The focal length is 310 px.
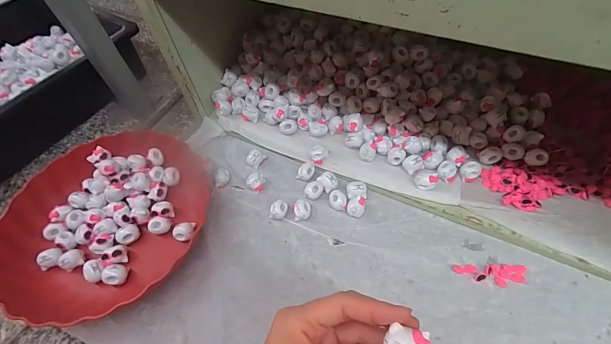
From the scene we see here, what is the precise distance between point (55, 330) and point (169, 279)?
0.430ft

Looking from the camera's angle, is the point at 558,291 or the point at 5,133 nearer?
the point at 558,291

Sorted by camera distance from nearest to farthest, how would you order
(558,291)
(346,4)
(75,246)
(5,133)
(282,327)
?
(282,327) → (346,4) → (558,291) → (75,246) → (5,133)

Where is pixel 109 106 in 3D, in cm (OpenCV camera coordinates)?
(-34.5, -11.5, 54.7)

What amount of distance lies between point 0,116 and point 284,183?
39.4 centimetres

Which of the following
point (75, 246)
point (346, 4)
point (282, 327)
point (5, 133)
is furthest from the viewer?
point (5, 133)

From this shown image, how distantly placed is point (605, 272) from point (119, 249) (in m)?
0.540

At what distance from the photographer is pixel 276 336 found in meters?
0.197

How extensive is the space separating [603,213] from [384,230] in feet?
0.814

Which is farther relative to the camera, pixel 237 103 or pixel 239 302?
pixel 237 103

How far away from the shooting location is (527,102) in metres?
0.438

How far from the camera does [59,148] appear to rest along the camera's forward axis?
0.498 meters

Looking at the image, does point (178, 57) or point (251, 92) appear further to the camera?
point (251, 92)

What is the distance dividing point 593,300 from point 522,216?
0.331ft

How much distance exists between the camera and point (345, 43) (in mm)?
490

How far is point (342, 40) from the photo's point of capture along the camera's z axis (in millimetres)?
491

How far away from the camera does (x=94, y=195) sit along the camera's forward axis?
1.350 ft

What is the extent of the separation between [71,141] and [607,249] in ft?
2.415

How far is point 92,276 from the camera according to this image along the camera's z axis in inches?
14.03

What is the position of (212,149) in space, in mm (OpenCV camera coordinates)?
(-137, -33, 461)

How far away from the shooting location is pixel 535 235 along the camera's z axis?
350mm

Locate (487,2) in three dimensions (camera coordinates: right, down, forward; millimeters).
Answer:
(111, -103, 189)

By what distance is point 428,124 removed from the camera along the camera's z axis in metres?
0.421
